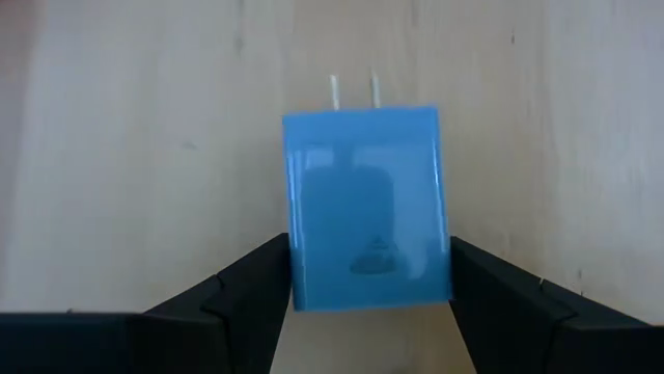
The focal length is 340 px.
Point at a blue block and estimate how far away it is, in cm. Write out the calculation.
Position in the image: (369, 238)
Edges: (361, 110), (373, 307)
Apparent size = √((373 - 361)² + (307 - 110)²) = 197 px
True size ≈ 5.5 cm
Distance from the camera = focal length · true size / apparent size = 340 · 5.5 / 197 = 9.5 cm
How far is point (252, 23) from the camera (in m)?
0.12
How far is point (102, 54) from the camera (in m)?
0.12
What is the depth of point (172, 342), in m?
0.04
